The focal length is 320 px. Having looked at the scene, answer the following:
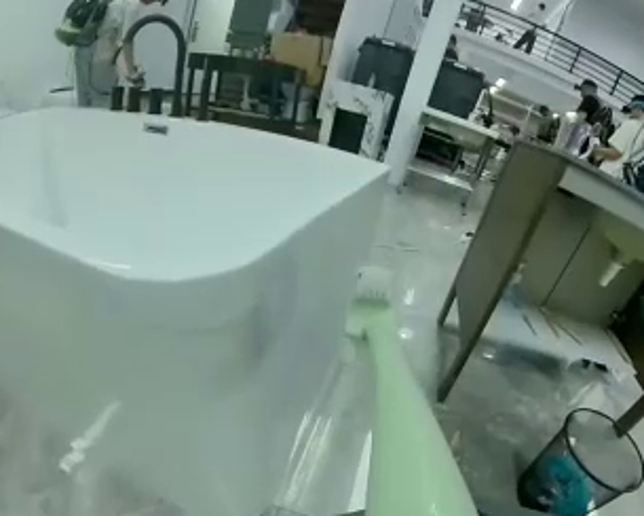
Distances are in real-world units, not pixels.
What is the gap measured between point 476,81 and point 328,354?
10.297ft

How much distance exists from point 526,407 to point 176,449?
1.024 metres

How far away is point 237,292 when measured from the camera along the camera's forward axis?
30.9 centimetres

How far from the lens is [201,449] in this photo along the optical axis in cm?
39.7

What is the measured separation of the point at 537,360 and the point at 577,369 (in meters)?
0.238

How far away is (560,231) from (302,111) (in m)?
3.065

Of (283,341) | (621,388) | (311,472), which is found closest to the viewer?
(283,341)

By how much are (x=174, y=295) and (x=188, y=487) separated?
17.01 inches

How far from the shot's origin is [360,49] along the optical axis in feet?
10.373

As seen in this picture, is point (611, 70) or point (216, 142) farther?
point (611, 70)

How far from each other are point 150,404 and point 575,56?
31.166 feet

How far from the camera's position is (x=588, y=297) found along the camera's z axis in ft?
3.188

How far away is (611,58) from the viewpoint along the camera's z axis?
208.61 inches

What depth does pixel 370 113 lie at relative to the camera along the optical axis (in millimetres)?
2587

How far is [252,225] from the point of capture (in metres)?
0.388

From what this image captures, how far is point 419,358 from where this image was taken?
3.362ft

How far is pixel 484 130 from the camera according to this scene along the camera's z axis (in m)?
2.561

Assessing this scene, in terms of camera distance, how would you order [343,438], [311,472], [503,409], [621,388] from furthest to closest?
[621,388] > [503,409] > [343,438] > [311,472]

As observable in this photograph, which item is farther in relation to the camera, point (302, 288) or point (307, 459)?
point (307, 459)

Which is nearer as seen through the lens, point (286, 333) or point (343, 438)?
point (286, 333)

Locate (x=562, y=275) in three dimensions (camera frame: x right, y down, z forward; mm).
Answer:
(900, 30, 988)

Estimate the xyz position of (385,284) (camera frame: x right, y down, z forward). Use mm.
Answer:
(58, 24, 297)

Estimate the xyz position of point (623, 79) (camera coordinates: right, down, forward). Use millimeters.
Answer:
(6742, -5036, 5346)
